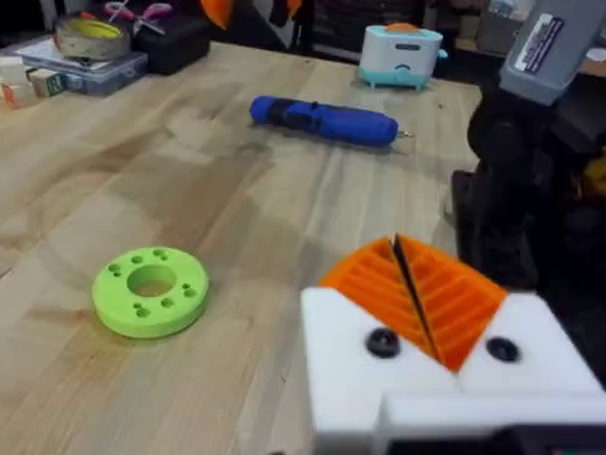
The breadth of the blue screwdriver located at <360, 127> is about 2 inches.
Of the pair the bright green disc located at <150, 285> and the blue screwdriver located at <360, 127>, the one farther out is the blue screwdriver.
The real-world width of the bright green disc located at <150, 285> is close to 3 inches.
The maximum extent of the blue screwdriver located at <360, 127> is roughly 9 inches.
